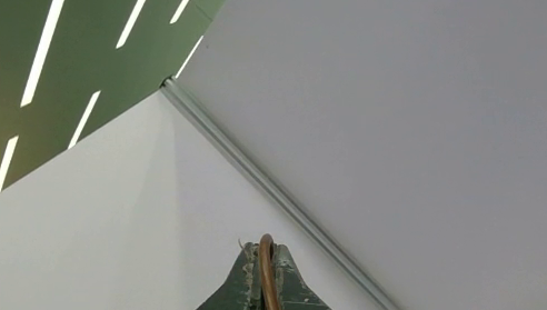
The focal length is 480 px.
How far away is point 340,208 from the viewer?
1000 millimetres

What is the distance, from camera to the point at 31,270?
2.232ft

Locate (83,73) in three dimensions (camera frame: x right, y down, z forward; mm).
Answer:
(-1104, -467, 2819)

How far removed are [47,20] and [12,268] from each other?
2040 mm

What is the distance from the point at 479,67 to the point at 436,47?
7.1cm

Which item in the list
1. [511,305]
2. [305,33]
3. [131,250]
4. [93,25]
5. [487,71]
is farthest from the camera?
[93,25]

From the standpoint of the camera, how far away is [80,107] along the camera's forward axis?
2952mm

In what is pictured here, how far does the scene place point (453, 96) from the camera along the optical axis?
782 millimetres

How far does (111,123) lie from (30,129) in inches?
82.30

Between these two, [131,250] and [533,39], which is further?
[131,250]

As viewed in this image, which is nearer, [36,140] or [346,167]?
[346,167]

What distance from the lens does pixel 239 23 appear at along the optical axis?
0.898m

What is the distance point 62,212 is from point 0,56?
1872 mm

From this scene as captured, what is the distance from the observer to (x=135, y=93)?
132.34 inches

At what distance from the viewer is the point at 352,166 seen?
93.4cm

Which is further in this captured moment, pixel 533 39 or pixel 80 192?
pixel 80 192

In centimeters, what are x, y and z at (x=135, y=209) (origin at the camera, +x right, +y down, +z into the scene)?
(-24.3, 9.6, 83.5)

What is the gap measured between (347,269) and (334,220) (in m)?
0.118

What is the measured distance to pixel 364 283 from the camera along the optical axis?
1045mm

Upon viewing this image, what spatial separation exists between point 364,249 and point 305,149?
0.258 metres

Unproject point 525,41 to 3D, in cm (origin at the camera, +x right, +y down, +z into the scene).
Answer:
(35.7, -16.0, 69.8)

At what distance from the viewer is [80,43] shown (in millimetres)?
2663

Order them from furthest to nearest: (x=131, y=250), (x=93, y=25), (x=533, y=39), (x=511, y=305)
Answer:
(x=93, y=25), (x=511, y=305), (x=131, y=250), (x=533, y=39)
